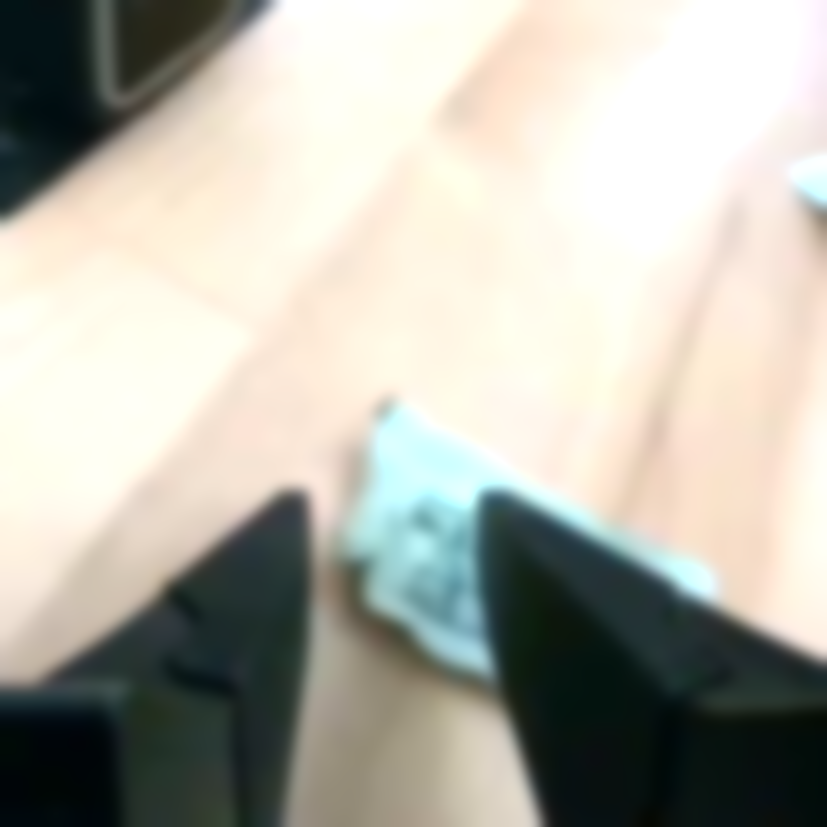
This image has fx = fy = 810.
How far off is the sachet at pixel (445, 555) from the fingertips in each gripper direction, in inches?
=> The move is 0.3 inches right, 0.3 inches down and 0.1 inches forward.
